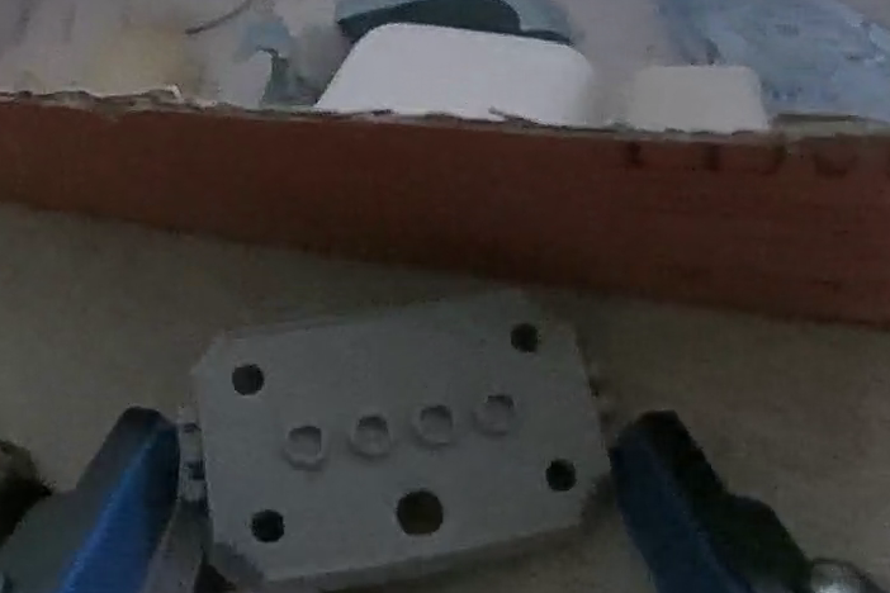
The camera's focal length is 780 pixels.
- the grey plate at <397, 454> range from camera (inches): 4.4
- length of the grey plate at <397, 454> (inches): 2.4
